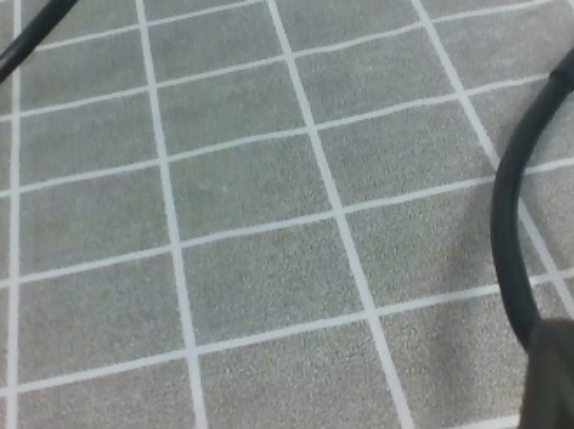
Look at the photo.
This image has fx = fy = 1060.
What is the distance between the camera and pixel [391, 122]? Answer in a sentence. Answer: Pixel [391, 122] has a depth from the camera of 32.6 cm.
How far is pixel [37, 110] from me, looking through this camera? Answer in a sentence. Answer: Pixel [37, 110] sits 35.7 cm from the camera.
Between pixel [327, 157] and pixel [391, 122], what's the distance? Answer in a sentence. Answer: As the crow flies, pixel [327, 157] to pixel [391, 122] is 2.3 cm.
